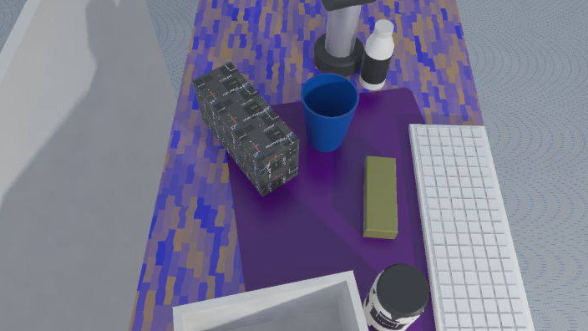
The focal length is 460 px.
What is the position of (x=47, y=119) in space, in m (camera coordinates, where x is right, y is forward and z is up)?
(-0.402, 0.780, 0.076)

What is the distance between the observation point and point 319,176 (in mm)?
727

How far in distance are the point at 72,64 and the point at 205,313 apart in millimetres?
567

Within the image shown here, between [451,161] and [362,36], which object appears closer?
[451,161]

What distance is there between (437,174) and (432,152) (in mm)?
41

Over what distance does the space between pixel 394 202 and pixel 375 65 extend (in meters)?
0.243

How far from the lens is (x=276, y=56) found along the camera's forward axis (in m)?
0.861

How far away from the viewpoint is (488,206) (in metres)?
0.688

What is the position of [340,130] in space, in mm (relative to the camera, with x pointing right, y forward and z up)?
(70, 694, 52)

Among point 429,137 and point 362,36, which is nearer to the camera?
point 429,137

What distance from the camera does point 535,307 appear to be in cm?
132.8

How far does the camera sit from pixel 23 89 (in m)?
0.713

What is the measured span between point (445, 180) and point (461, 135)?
97 mm

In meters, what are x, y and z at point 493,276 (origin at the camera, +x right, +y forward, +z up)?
(0.277, 0.629, -0.154)

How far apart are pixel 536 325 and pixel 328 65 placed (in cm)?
102.9

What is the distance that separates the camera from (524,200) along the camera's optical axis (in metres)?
1.510

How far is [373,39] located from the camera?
74.0 centimetres

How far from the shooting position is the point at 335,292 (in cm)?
55.5

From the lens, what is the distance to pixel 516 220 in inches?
57.95

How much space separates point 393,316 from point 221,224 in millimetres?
285
